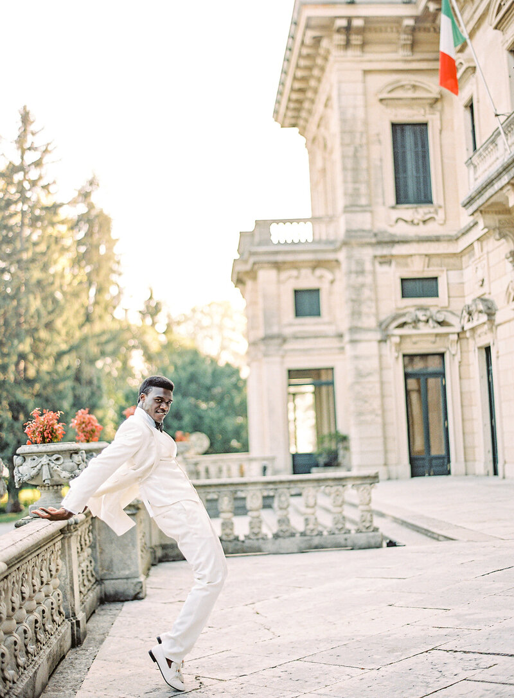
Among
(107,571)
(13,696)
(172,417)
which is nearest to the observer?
(13,696)

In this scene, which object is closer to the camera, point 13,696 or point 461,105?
point 13,696

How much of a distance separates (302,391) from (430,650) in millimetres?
18809

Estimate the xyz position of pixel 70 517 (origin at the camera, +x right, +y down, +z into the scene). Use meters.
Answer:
(-1.02, 0.92, 4.36)

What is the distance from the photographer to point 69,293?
2961cm

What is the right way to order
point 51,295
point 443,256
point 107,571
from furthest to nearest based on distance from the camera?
point 51,295 → point 443,256 → point 107,571

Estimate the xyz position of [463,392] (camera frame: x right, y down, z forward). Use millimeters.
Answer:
(5375, 1137, 20719)

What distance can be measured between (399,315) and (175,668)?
17.8 meters

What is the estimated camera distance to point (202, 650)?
5.20 metres

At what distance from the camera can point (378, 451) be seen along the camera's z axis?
2095 centimetres

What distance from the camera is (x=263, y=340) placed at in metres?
22.6

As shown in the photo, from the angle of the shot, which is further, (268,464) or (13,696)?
(268,464)

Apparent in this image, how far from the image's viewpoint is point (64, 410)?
28.5 metres

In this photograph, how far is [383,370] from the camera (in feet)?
70.0

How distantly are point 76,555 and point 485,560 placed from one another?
11.8 ft

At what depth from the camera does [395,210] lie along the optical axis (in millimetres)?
21812

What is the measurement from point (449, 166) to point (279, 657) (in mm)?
19319

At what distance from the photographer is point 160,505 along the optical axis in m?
4.54

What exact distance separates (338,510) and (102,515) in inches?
226

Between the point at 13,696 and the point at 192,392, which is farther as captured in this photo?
the point at 192,392

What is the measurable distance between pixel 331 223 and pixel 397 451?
6815mm

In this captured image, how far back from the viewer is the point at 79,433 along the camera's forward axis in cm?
855

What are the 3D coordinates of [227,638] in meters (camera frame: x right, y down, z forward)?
(-0.20, 1.99, 5.46)
